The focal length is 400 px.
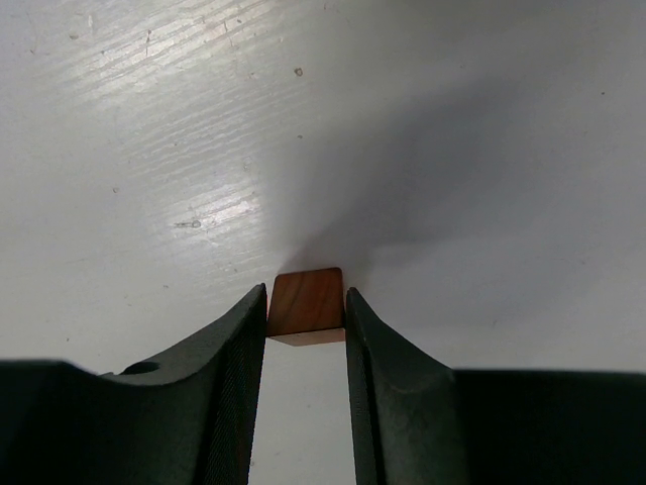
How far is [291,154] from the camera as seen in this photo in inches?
6.02

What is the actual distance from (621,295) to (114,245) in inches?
9.10

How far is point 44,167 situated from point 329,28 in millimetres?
123

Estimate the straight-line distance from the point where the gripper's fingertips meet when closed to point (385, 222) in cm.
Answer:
4.5

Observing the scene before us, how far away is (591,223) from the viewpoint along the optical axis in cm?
16.4

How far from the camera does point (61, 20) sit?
0.133 metres

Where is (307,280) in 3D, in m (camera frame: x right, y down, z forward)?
(-0.006, 0.015, 0.166)

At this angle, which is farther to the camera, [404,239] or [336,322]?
[404,239]

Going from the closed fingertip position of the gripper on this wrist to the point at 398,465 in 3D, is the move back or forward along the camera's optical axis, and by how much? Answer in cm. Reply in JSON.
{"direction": "back", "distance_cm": 8.9}

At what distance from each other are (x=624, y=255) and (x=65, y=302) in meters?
0.257

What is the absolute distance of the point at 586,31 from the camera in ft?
0.433

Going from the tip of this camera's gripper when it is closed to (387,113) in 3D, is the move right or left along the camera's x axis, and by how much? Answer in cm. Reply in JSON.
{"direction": "right", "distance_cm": 3.0}

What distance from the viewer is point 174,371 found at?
0.233 ft

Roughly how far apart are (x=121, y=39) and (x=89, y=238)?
0.275 feet

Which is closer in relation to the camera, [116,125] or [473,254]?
[116,125]

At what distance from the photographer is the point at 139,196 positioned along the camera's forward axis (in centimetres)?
16.2

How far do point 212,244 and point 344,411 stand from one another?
121mm

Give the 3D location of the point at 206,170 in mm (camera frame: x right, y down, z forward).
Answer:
(-46, -30, 157)

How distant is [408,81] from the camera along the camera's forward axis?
0.140 meters

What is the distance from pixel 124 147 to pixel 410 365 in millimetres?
135

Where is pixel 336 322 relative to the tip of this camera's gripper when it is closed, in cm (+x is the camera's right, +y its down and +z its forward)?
(1.1, 1.0, -0.8)

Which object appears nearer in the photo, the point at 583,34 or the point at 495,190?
the point at 583,34

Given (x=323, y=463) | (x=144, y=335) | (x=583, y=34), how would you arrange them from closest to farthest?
(x=583, y=34) → (x=144, y=335) → (x=323, y=463)

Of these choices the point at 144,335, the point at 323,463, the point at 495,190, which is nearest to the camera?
the point at 495,190

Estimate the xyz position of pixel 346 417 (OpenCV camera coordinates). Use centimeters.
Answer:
(1.4, 9.7, 22.2)

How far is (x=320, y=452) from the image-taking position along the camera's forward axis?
9.30 inches

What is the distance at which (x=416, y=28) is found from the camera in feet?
0.434
